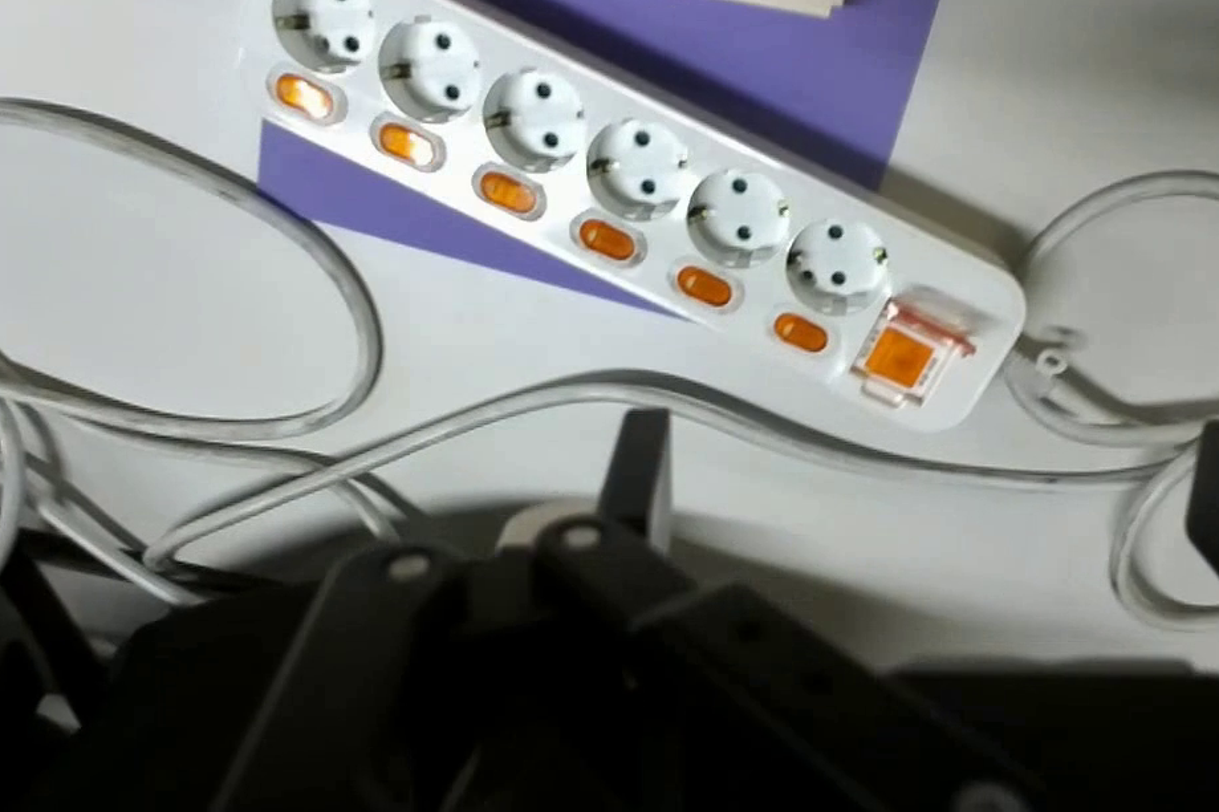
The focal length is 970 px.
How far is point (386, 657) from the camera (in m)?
0.093
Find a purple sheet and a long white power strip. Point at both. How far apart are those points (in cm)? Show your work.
Purple sheet: pixel (805, 77), depth ≈ 38.8 cm
Long white power strip: pixel (393, 70), depth ≈ 37.6 cm
Offset across the image ≈ 16.0 cm
Depth offset = 38.8 - 37.6 = 1.2 cm
Total distance = sqrt(offset across the image^2 + depth offset^2) = sqrt(16.0^2 + 1.2^2) = 16.0 cm
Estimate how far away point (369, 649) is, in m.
0.094
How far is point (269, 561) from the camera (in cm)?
48.8
